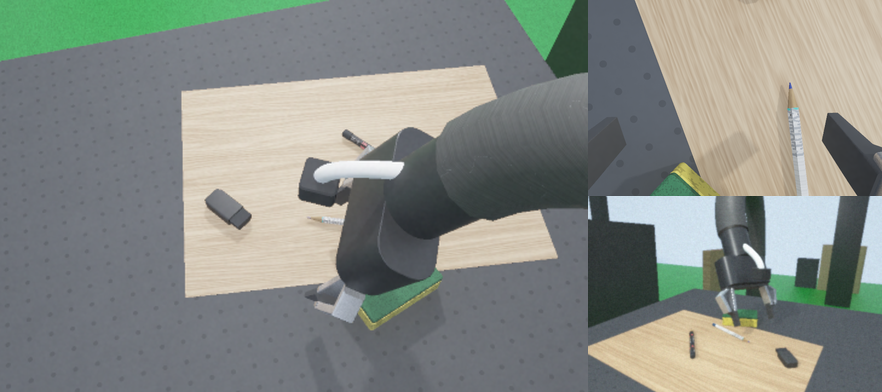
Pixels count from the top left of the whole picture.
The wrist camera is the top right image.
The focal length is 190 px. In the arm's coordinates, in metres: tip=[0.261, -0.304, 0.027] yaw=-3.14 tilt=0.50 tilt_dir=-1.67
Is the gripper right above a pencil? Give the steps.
Pencil: at (798, 154)
Where the gripper would land: (724, 125)
Offset right in the image: about 0.047 m
Offset up in the image: about -0.019 m
Image right, in the arm's axes = (cos(yaw), sin(yaw)) = (cos(-3.14), sin(-3.14)) = (-1.000, -0.002)
Image up, in the arm's axes = (-sin(yaw), cos(yaw)) = (0.002, -1.000)
Move = offset right * image right + offset up * image up = 0.047 * (-1.000, -0.002) + (-0.019) * (0.002, -1.000) = (-0.047, 0.019) m
Target = tip + move = (0.261, -0.304) + (-0.047, 0.019) = (0.214, -0.285) m
Distance to move = sqrt((-0.047)^2 + 0.019^2) = 0.051 m
Lined up (within 0.02 m)? 0.051 >= 0.02, so no
